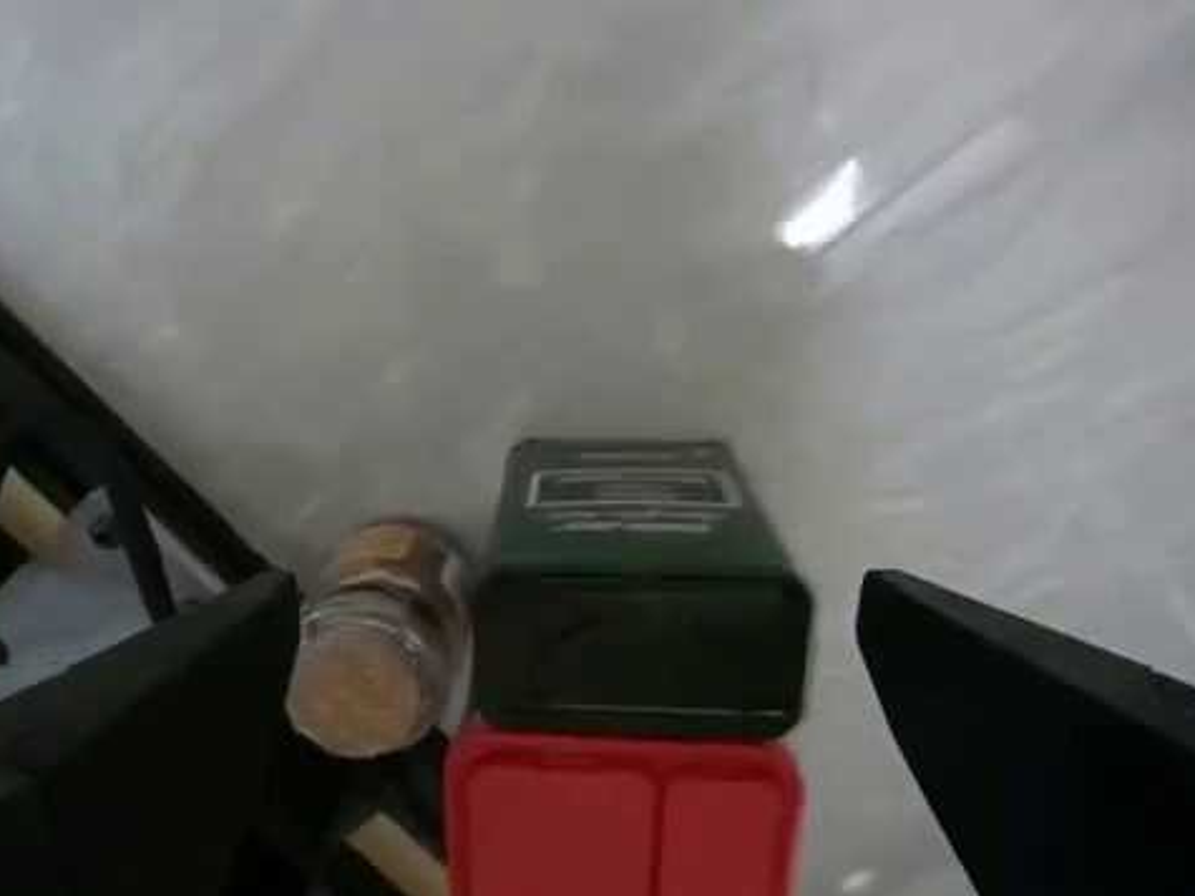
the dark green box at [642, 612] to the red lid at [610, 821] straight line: 0.046 m
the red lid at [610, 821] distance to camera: 0.159 m
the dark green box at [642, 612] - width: 0.056 m
